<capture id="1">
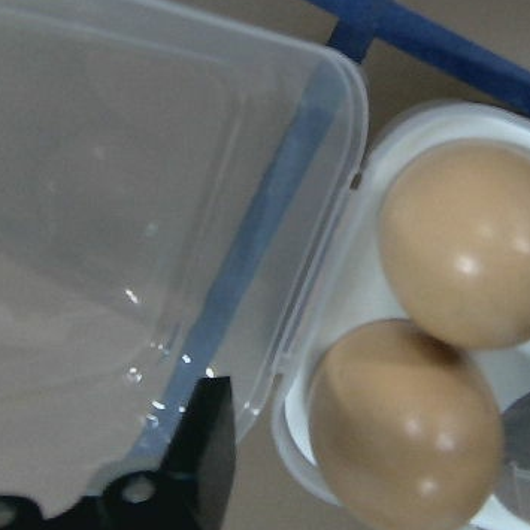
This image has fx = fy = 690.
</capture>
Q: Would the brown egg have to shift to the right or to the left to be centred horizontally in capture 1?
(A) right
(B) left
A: (B) left
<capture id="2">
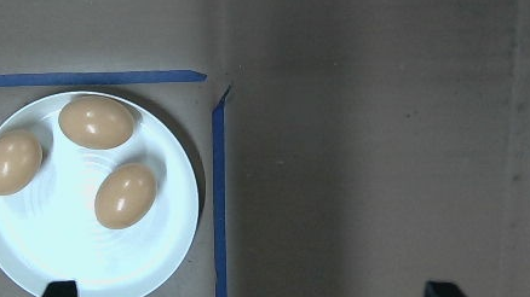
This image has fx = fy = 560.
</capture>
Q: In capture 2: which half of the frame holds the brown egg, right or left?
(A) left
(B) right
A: (A) left
